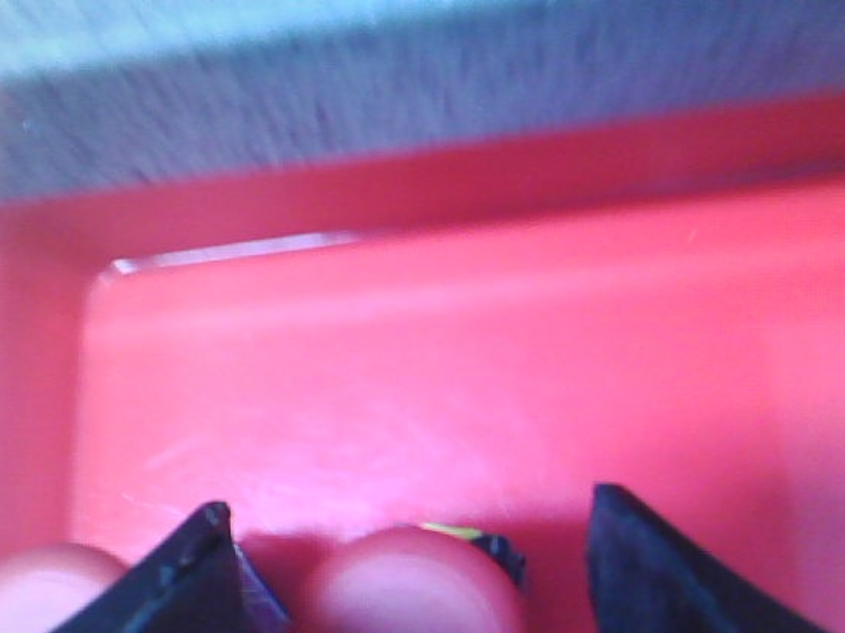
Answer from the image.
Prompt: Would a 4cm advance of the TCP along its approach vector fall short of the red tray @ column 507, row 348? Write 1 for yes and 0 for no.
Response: 1

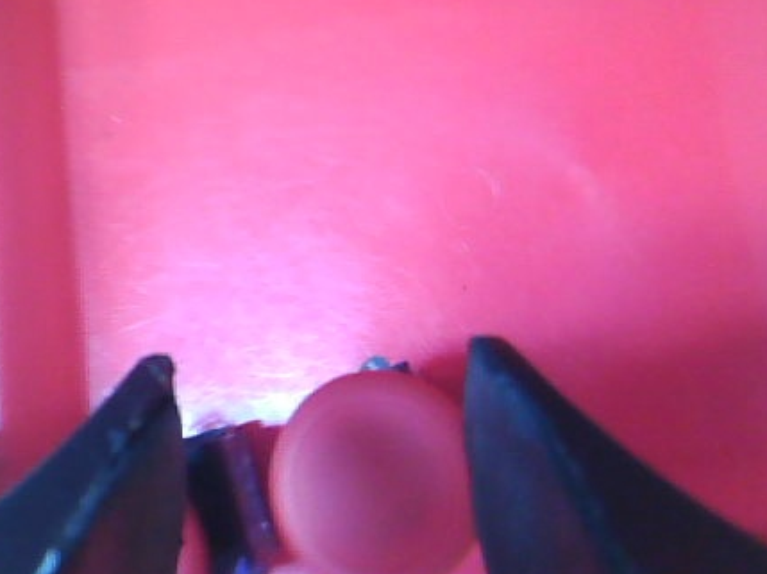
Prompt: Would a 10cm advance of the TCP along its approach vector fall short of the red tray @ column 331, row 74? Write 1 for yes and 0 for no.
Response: 1

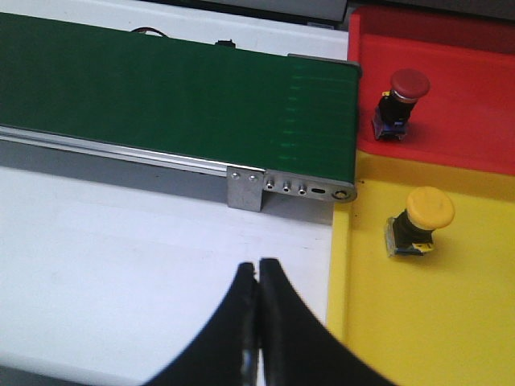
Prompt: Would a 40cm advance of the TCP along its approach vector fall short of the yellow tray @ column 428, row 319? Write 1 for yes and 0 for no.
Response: 0

